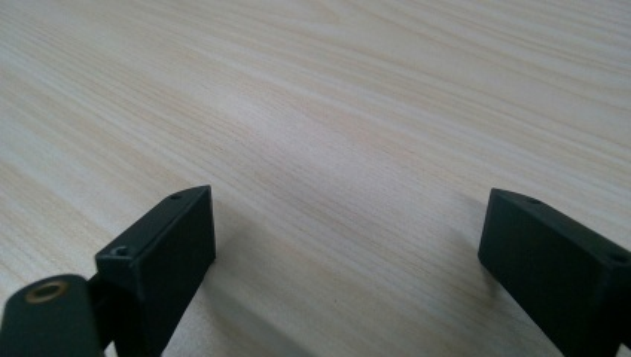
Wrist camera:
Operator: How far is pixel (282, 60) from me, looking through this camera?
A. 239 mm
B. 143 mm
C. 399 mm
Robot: B.
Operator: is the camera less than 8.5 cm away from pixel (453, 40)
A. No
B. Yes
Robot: A.
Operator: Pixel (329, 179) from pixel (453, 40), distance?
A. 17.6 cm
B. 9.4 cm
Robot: B.
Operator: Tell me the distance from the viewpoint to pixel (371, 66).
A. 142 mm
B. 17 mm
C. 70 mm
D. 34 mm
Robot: A.
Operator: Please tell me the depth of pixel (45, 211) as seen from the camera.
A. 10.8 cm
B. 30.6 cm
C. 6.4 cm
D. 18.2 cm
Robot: A.
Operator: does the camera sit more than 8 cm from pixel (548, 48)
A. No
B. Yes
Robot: B.
